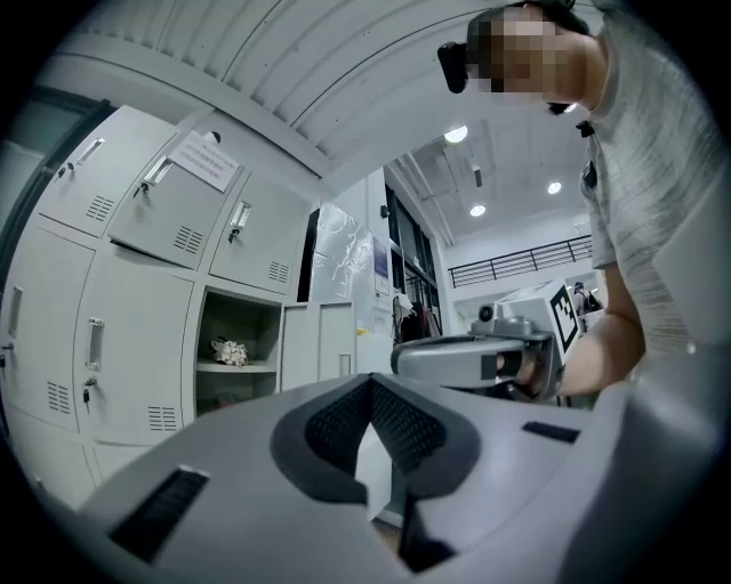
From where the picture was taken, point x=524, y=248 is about 428 cm away.
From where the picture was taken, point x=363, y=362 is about 70 cm away.
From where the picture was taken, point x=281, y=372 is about 48 cm away.
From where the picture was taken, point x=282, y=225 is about 57 cm away.
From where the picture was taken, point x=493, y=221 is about 498 cm away.
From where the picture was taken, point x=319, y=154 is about 128 cm away.
